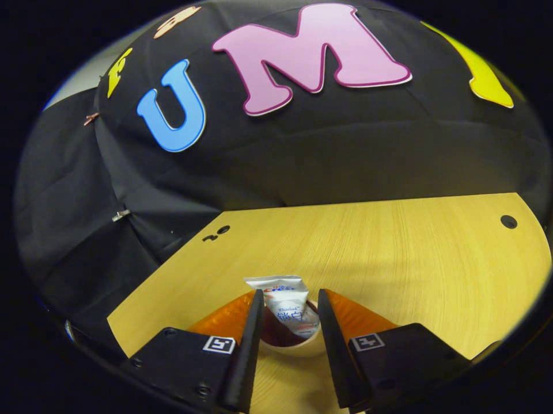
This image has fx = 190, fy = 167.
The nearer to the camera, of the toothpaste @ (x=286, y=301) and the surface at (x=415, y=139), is the toothpaste @ (x=286, y=301).
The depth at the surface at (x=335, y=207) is 49 cm.
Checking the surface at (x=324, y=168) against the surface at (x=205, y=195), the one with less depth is the surface at (x=324, y=168).
